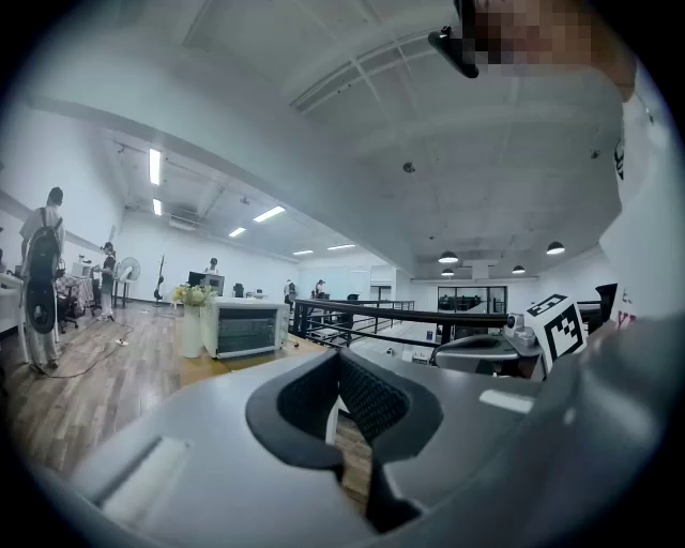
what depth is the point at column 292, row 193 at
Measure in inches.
66.9 inches.

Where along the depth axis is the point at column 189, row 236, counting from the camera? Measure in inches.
167.0 inches.

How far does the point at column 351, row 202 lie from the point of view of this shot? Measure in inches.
103.1 inches.

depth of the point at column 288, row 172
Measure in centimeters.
162.7 centimeters.

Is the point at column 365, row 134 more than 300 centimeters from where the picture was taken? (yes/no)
No.

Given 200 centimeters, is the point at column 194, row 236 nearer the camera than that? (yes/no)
No.

